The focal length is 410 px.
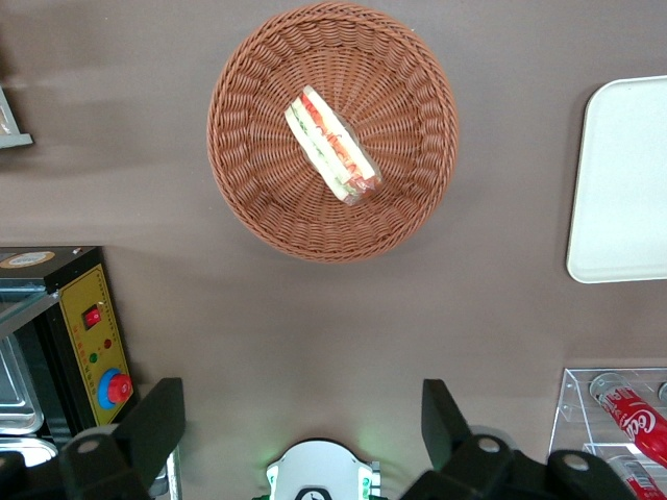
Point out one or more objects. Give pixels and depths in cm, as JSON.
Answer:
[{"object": "round reddish-brown wicker basket", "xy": [260, 198], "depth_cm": 52.8}, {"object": "cream rectangular tray", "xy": [625, 188], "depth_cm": 52.5}, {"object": "sandwich", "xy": [334, 147], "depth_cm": 42.8}]

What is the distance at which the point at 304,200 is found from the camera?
538 mm

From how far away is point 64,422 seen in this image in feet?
1.747

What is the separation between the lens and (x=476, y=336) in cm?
61.7

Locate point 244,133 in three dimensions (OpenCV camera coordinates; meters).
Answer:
(-0.115, -0.153, 0.507)

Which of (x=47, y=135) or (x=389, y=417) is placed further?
(x=389, y=417)

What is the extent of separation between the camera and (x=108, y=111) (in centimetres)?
52.1

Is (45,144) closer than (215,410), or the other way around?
(45,144)

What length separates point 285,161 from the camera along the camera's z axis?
52.2 cm

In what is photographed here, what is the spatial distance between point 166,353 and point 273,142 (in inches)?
15.29

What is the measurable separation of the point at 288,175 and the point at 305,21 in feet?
0.587

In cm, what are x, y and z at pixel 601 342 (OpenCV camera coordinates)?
(40.4, 13.2, 61.1)

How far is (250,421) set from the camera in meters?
0.698

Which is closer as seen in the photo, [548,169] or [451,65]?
[451,65]

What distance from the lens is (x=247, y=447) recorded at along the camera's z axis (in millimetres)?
719

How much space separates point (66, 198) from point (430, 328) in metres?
0.561

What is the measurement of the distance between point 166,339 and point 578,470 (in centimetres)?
64.7

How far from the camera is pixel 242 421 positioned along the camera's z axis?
699 mm
